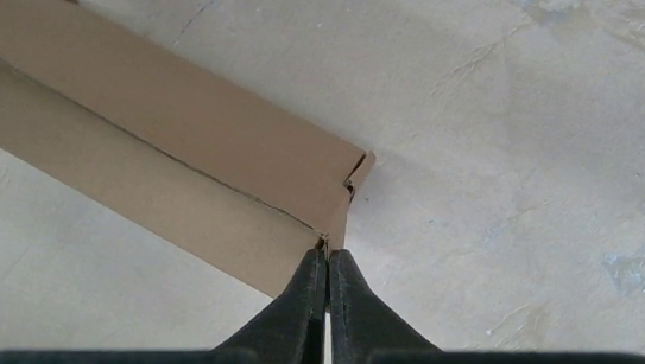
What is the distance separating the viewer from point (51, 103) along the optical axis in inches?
7.26

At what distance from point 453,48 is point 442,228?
10.0cm

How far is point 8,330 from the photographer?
326 mm

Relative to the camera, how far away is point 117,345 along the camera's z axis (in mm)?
325

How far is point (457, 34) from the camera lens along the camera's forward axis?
271 mm

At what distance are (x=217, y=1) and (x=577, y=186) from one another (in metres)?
0.220

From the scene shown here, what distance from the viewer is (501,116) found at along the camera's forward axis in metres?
0.279

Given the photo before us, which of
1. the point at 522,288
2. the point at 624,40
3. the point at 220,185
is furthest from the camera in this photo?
the point at 522,288

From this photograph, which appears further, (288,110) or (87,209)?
(87,209)

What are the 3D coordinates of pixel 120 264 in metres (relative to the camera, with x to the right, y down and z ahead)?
(-0.122, 0.050, 0.312)

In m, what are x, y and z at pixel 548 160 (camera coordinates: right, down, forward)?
(0.125, -0.012, 0.283)

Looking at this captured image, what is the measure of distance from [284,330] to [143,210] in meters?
0.119

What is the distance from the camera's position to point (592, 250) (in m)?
0.294

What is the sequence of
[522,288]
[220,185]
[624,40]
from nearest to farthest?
[220,185]
[624,40]
[522,288]

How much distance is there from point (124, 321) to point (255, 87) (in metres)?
0.169

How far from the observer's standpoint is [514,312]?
30.5 cm

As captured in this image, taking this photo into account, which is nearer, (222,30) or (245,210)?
(245,210)

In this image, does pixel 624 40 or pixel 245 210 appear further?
pixel 624 40

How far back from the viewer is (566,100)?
0.903 feet

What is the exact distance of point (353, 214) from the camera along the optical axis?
29.7 centimetres

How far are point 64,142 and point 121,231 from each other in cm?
12.9

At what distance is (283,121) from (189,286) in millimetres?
121

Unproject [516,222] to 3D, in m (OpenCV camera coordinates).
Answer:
(0.111, 0.023, 0.292)
